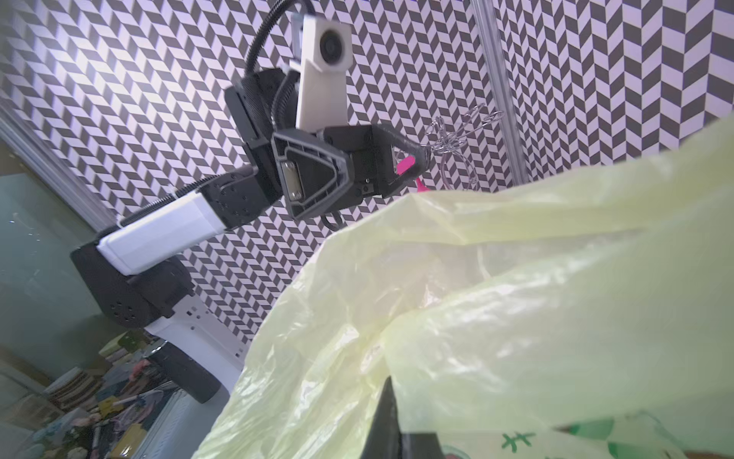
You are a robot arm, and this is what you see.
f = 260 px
Question: Where along the depth axis is pixel 613,40, counting from the camera? In cm, please.
Answer: approx. 36.6 cm

Question: Where along the depth axis is pixel 96,146, counting from the camera? In cm, please.
Answer: approx. 57.5 cm

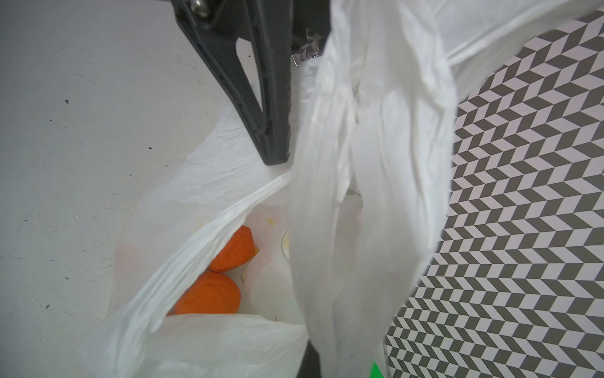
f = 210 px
Question: Where along the depth axis is pixel 459,341, counting from the camera? In cm, please.
Answer: approx. 41.8 cm

Question: Where along the depth axis is pixel 282,80, counting from the camera? In cm, please.
Answer: approx. 8.2 cm

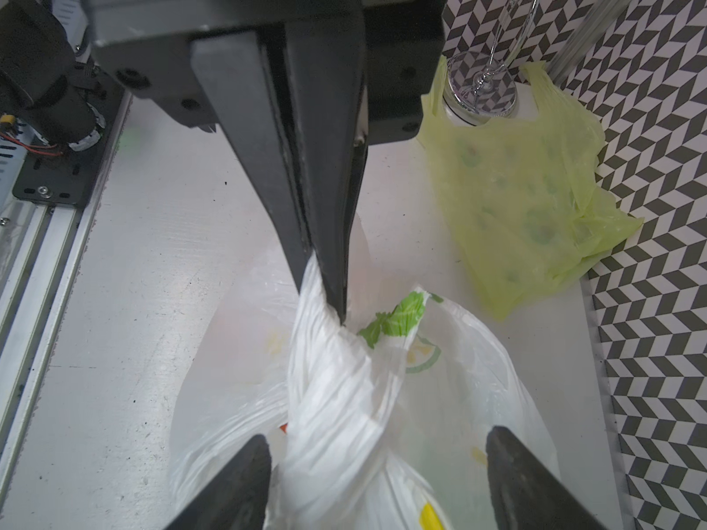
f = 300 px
Question: Where along the depth axis is pixel 328,157, counting from the camera? In cm, please.
Answer: approx. 8.7 cm

Question: Where along the depth axis is pixel 700,159, counting from the camera? In cm, please.
Answer: approx. 35.3 cm

